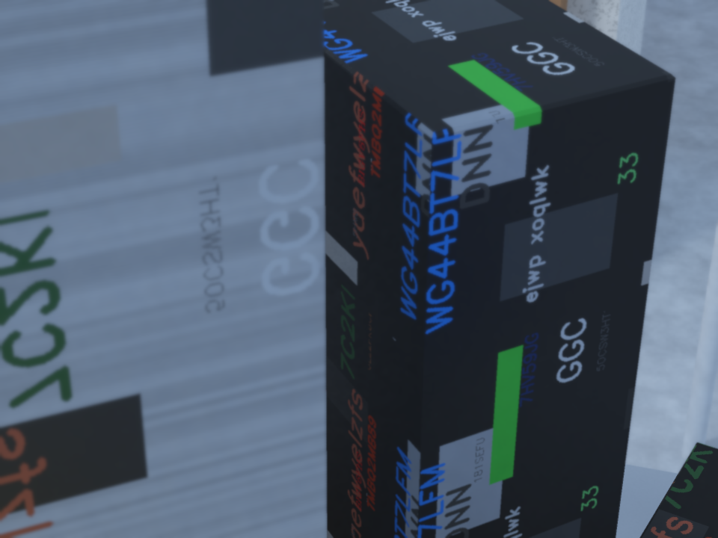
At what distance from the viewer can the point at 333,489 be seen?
1.348 feet

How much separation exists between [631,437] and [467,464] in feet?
5.598

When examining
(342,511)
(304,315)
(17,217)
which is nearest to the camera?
(17,217)

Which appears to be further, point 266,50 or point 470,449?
point 470,449

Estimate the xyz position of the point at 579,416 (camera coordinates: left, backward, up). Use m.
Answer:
(-0.055, -0.375, -0.037)

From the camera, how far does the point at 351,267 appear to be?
0.362 meters

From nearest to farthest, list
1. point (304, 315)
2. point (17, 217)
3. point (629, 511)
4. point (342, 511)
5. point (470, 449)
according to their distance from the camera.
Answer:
point (17, 217) < point (304, 315) < point (470, 449) < point (342, 511) < point (629, 511)

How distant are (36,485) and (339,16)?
15.6 centimetres

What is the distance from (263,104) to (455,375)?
13.3 cm

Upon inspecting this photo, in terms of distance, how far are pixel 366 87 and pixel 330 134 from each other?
2.6cm

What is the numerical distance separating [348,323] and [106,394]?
0.439 ft

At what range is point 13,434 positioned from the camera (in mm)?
241

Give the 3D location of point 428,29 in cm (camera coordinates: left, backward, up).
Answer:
(-1.6, -35.5, 5.6)

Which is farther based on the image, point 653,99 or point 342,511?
point 342,511

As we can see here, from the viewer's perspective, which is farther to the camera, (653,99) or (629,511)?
(629,511)

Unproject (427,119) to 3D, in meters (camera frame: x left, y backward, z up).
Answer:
(-0.014, -0.315, 0.031)

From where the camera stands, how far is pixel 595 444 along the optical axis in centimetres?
38.4

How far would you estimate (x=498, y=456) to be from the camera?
0.368 meters

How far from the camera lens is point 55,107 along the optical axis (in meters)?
0.215

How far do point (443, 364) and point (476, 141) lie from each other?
0.183 ft

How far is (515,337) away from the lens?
350 mm

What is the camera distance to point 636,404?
2088 millimetres

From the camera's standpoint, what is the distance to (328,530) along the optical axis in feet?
1.385
